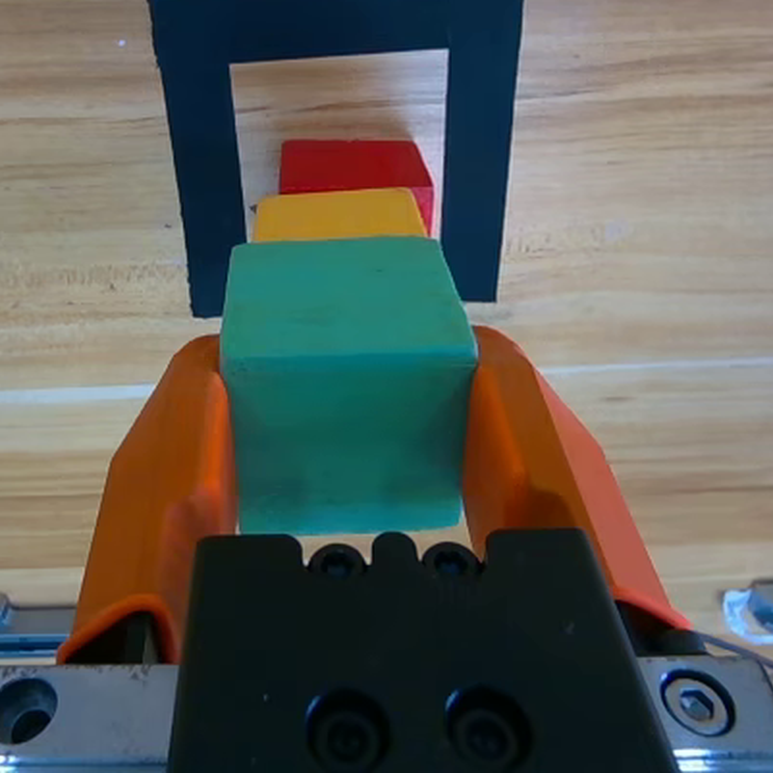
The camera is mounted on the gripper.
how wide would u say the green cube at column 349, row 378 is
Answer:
3.9 centimeters.
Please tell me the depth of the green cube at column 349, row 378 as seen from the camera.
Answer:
12.2 centimeters.
